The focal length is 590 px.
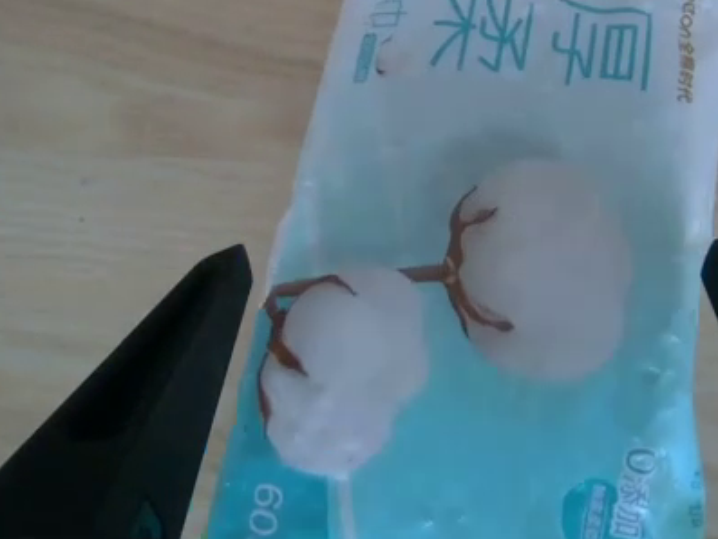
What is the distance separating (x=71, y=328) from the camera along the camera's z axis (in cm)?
18.1

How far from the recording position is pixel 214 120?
188 millimetres

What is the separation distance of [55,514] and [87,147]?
5.92 inches

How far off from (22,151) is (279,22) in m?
0.090

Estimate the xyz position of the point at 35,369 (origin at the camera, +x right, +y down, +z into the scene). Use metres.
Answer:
(-0.092, 0.029, 0.180)

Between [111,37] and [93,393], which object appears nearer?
[93,393]

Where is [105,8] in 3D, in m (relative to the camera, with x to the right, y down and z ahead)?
(-0.082, -0.085, 0.207)

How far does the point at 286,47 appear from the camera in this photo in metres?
0.189

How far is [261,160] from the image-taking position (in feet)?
0.595

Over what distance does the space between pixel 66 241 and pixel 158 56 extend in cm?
6.4

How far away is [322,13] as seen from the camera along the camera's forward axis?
0.189 m

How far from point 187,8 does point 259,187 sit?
0.068m

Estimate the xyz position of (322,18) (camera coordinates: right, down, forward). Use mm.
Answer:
(-11, -78, 188)

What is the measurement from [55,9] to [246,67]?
0.237 feet

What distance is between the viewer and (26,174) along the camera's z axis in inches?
7.77

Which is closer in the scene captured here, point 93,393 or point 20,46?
point 93,393

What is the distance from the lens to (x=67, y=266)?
0.611 feet

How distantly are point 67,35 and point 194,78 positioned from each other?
1.91 inches

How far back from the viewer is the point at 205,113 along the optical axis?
7.45 inches

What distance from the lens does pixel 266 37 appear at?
0.191m
